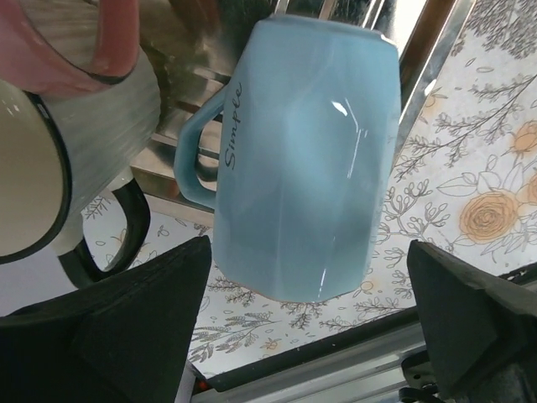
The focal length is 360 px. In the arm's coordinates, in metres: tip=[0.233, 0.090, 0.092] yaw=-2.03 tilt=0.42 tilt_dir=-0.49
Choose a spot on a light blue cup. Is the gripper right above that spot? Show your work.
Light blue cup: at (306, 100)
Where the gripper would land: (309, 250)
Offset right in the image: about -0.002 m
Offset up in the image: about 0.059 m
Image right, in the arm's axes = (cos(yaw), sin(yaw)) = (cos(-2.03), sin(-2.03)) = (-0.443, -0.896)
Image up, in the arm's axes = (-sin(yaw), cos(yaw)) = (0.896, -0.443)
Move = offset right * image right + offset up * image up = -0.002 * (-0.443, -0.896) + 0.059 * (0.896, -0.443) = (0.054, -0.024) m
Goal = tip + move = (0.233, 0.090) + (0.054, -0.024) = (0.287, 0.066) m
Distance to move = sqrt(0.054^2 + (-0.024)^2) = 0.059 m
Lined up (within 0.02 m)? 0.059 >= 0.02, so no
